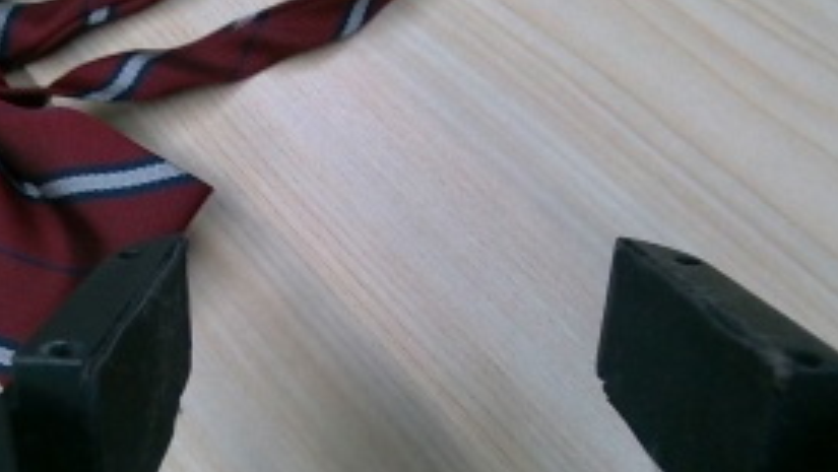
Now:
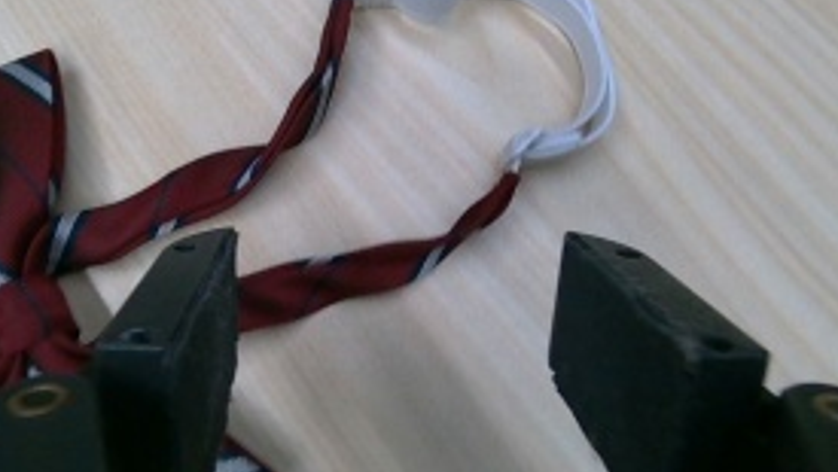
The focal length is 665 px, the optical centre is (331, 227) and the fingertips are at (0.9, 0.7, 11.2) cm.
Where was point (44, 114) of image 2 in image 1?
out of view
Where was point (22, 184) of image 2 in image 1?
out of view
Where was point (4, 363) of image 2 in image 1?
out of view
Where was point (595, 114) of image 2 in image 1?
out of view
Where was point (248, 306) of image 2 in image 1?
[179, 67]
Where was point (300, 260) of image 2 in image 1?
[226, 25]
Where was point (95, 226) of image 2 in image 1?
[29, 17]
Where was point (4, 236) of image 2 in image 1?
out of view
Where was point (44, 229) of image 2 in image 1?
out of view
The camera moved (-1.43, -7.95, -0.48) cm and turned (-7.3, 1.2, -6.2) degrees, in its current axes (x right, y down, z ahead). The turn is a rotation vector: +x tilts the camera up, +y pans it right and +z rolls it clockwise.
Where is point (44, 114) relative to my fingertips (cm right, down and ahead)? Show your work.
Same point in image 1: out of view, so can't triangulate
Depth by eye ≈ 15.8 cm
Right of the camera = (x − centre x) × depth / focal length = (44 − 331) × 15.8 / 665 = -6.8 cm
Down from the camera = (y − centre y) × depth / focal length = (114 − 227) × 15.8 / 665 = -2.7 cm
From the fingertips = (right, down, depth) − fingertips = (-6.8, -2.7, 15.8) − (0.9, 0.7, 11.2) = (-7.7, -3.4, 4.6) cm
Between the fingers? no
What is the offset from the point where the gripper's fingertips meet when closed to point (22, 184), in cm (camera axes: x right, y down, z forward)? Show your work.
Same point in image 1: out of view, so can't triangulate
Depth by eye ≈ 15.2 cm
Right of the camera = (x − centre x) × depth / focal length = (22 − 331) × 15.2 / 665 = -7.1 cm
Down from the camera = (y − centre y) × depth / focal length = (184 − 227) × 15.2 / 665 = -1.0 cm
From the fingertips = (right, down, depth) − fingertips = (-7.1, -1.0, 15.2) − (0.9, 0.7, 11.2) = (-8.0, -1.7, 4.0) cm
Between the fingers? no
